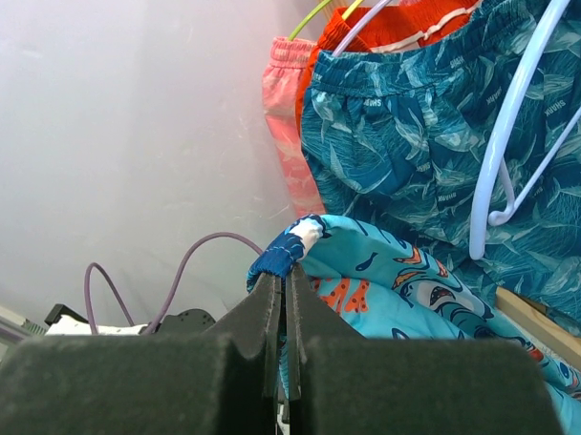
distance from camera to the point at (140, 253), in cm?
79.1 centimeters.
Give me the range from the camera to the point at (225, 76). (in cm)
70.5 centimeters.
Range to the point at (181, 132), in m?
0.717 meters.
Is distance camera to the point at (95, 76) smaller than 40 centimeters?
Nope.
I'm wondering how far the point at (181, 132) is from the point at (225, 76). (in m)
0.135 meters.
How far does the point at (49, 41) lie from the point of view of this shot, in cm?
58.4 centimeters.
